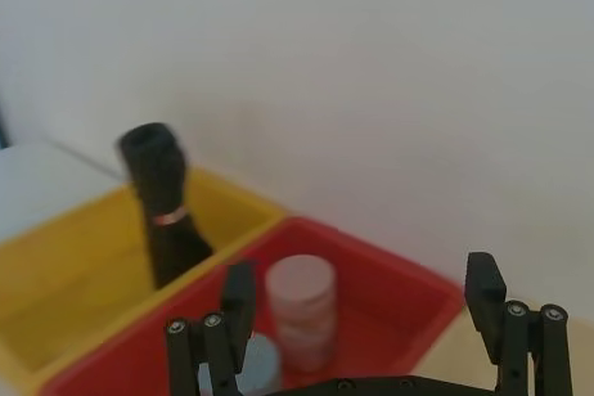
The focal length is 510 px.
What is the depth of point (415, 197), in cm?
38.5
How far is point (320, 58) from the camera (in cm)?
38.7
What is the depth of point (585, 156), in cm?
29.6
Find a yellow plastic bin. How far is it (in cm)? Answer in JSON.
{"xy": [34, 302], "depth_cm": 46.2}
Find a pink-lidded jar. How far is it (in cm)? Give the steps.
Pixel: (300, 280)
Opposite edges: (299, 255), (303, 370)
Size in the image = √((303 - 299)² + (370 - 255)²) = 115 px
Actual size ≈ 8.7 cm
Depth = focal length · actual size / size in the image = 510 · 8.7 / 115 = 38.6 cm
